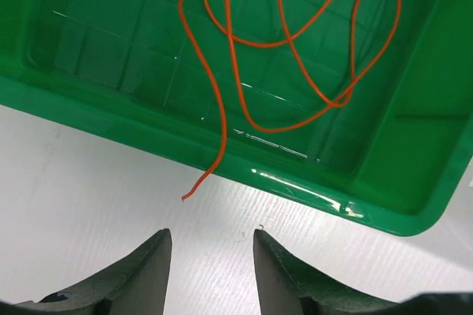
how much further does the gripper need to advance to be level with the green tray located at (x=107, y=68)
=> 0.095m
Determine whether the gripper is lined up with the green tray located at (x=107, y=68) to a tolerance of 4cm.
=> no
